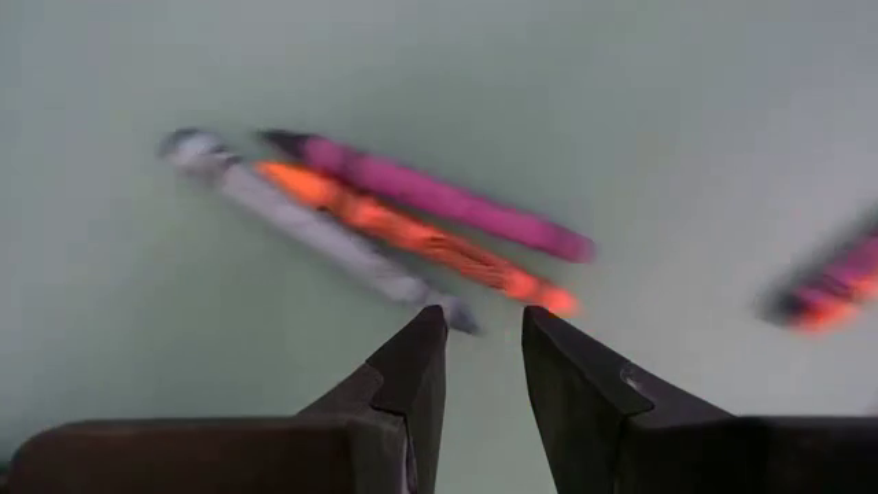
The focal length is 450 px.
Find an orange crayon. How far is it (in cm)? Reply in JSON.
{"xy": [318, 191], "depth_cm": 13.0}
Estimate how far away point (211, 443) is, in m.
0.036
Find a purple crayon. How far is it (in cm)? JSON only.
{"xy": [366, 170], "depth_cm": 13.1}
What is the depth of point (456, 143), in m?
0.136
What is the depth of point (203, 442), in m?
0.036
